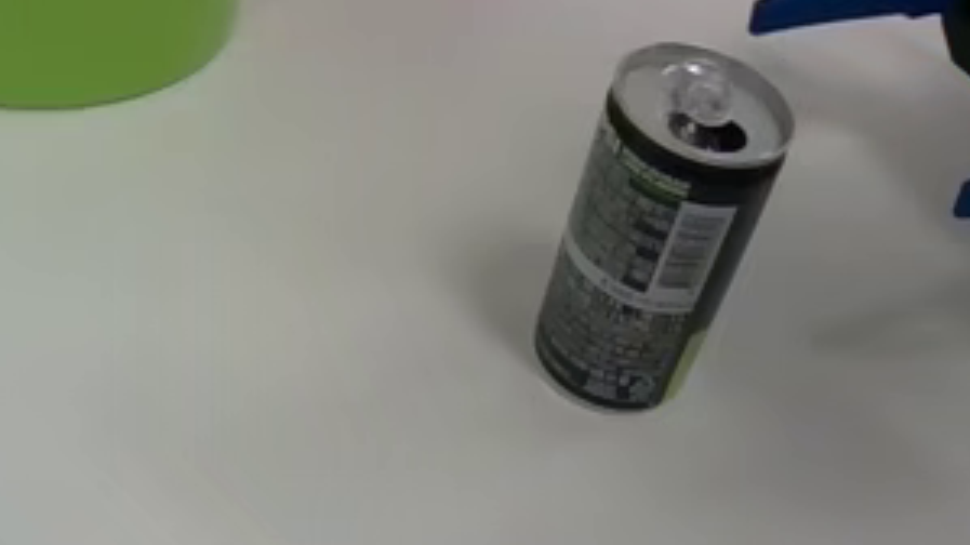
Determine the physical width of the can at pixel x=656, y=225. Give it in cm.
5.1
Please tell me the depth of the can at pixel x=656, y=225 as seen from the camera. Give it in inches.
13.7
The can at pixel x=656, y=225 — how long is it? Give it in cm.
11.2
